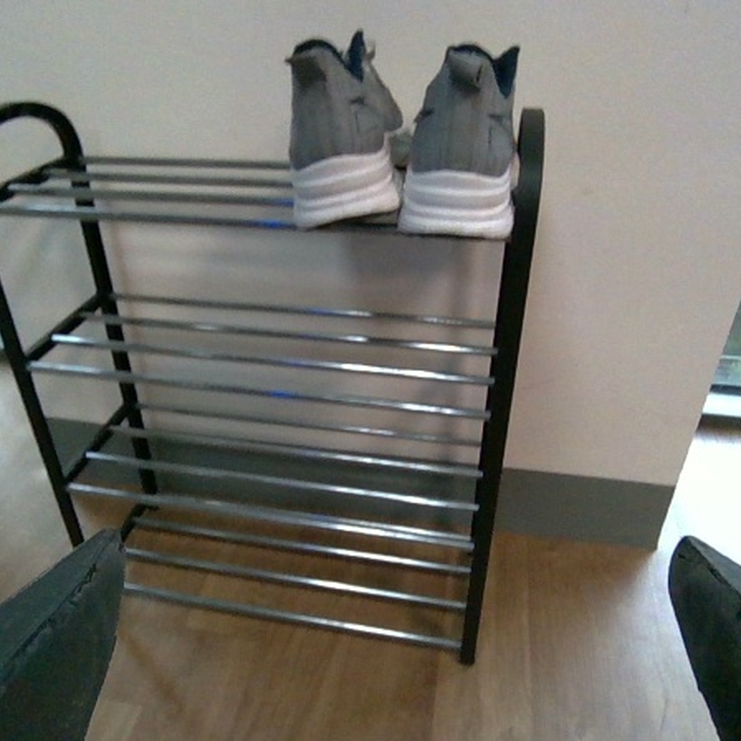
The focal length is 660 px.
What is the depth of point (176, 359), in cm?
84.5
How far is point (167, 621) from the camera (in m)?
0.761
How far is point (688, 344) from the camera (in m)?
0.689
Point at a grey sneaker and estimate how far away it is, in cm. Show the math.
Location: (463, 172)
Endpoints: (455, 233), (467, 45)
Apparent size = sqrt((467 - 455)**2 + (233 - 45)**2) = 188 px
Real size ~ 11.8 cm
Distance = focal length * real size / apparent size = 660 * 11.8 / 188 = 41.4 cm
